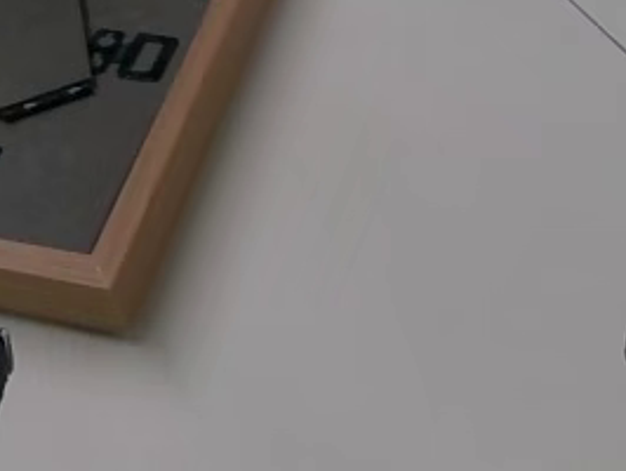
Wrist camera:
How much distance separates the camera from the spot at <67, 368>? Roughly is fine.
Roughly 0.23 m.
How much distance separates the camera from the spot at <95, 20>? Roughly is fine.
Roughly 0.28 m.
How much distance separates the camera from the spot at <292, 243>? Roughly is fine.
Roughly 0.25 m.
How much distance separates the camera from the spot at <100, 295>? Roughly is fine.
Roughly 0.22 m.
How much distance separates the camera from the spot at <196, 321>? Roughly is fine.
Roughly 0.23 m.
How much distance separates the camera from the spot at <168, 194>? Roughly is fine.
Roughly 0.25 m.
